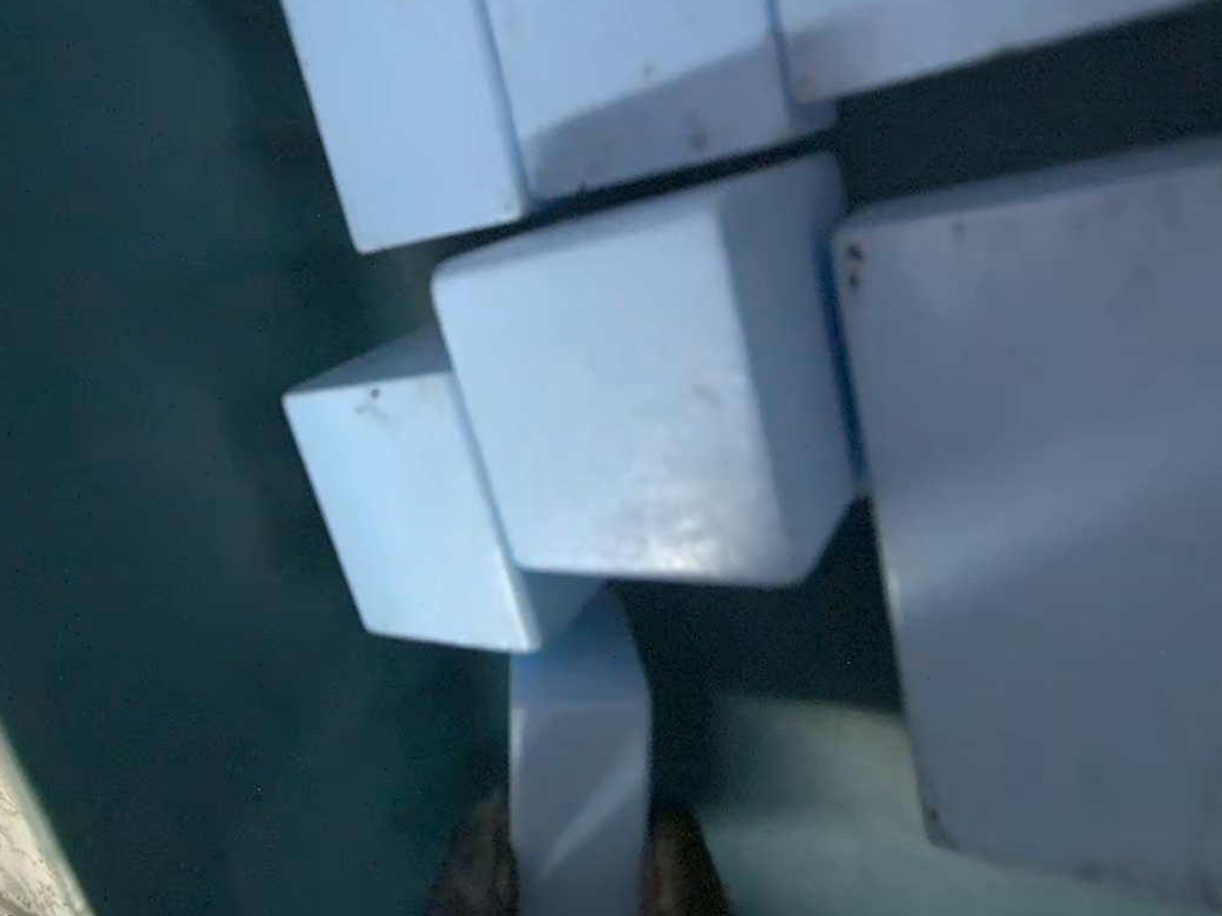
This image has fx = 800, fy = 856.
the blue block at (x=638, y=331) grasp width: 3.4 cm
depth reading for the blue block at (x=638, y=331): 6.5 cm
